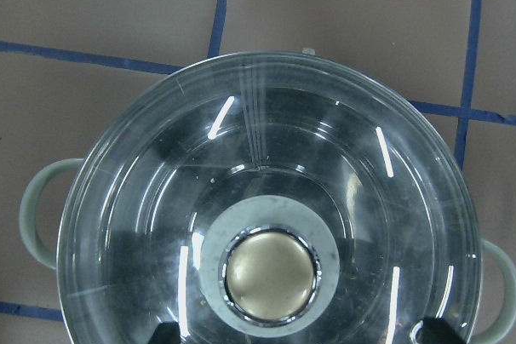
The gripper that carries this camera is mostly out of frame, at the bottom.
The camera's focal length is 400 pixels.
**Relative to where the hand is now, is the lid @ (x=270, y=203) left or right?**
The answer is left.

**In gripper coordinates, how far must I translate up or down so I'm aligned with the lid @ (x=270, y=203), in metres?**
It's 0.045 m up in the gripper's frame.

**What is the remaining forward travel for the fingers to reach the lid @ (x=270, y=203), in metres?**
0.032 m or so.

